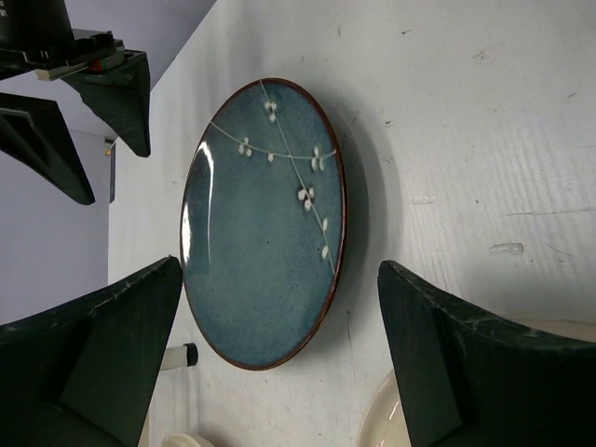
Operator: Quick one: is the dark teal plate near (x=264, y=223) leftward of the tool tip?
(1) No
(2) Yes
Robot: (2) Yes
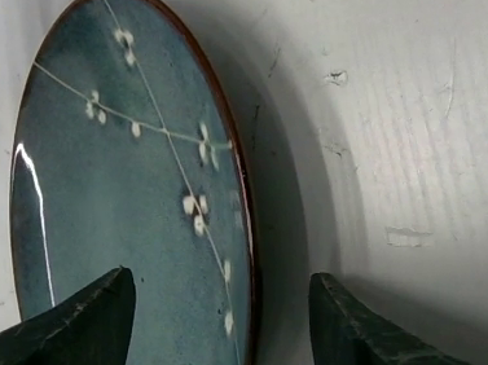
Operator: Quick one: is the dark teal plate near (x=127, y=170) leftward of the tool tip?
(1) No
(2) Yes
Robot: (2) Yes
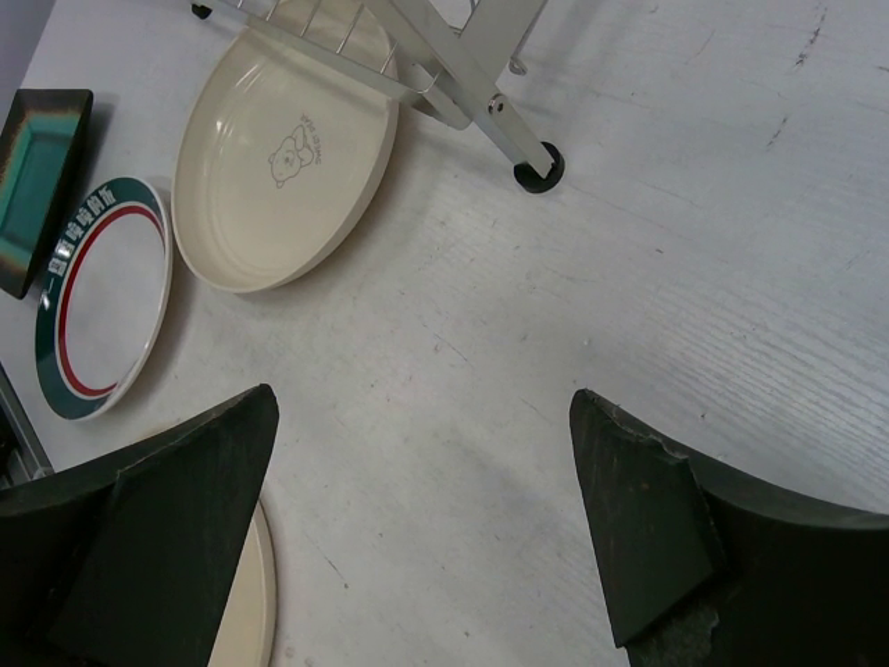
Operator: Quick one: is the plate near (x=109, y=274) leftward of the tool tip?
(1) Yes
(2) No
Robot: (1) Yes
